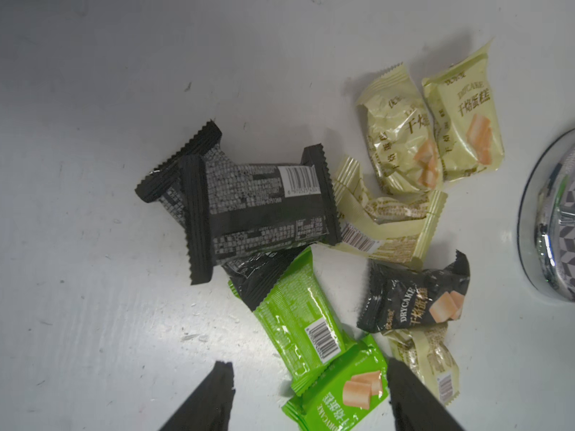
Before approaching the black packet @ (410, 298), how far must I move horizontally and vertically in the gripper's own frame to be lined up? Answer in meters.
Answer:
right 0.086 meters and down 0.035 meters
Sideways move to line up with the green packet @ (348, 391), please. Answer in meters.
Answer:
right 0.042 meters
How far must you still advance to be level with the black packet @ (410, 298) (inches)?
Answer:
2.8 inches
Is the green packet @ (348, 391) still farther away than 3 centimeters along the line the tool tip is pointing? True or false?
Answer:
true
